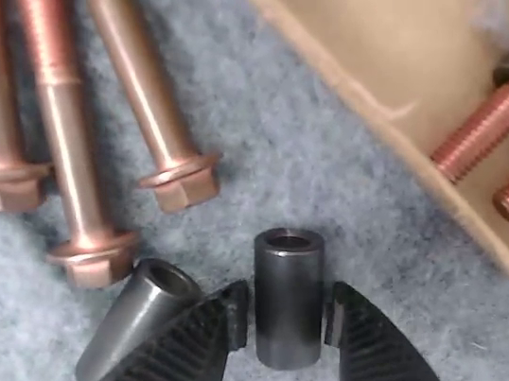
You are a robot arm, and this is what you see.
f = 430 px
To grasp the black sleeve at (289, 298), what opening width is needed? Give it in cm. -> 1.8 centimeters.
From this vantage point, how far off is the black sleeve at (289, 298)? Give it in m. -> 0.109 meters.
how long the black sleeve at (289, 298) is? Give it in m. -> 0.038 meters.
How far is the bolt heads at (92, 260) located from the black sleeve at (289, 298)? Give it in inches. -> 1.9 inches.
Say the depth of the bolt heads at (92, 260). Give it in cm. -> 10.4 centimeters.
